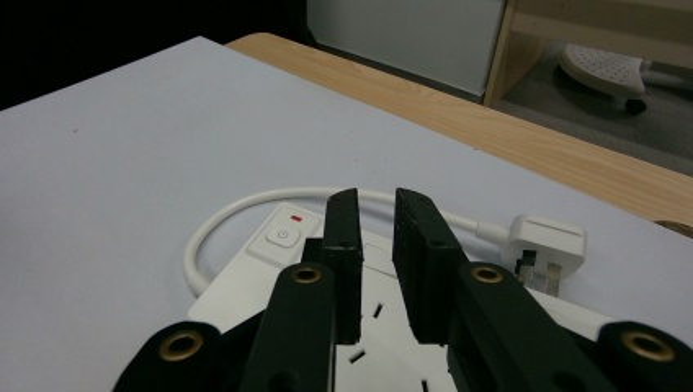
**Question:** How far does point (525, 84) sit from the white plug seen at (545, 247)?
**Answer:** 1.626 metres

**Question:** Of point (236, 167) and the white plug seen at (545, 247), which one is farther from the camera?
**Answer:** point (236, 167)

**Question:** What's the length of the vector from point (102, 293) to point (636, 268)?
**Answer:** 0.310 metres

**Question:** Tell me which of point (102, 293) and point (643, 26) sits nearer to the lens.
**Answer:** point (102, 293)

**Question:** whats closer to the camera point (636, 268) or point (453, 89)
**Answer:** point (636, 268)

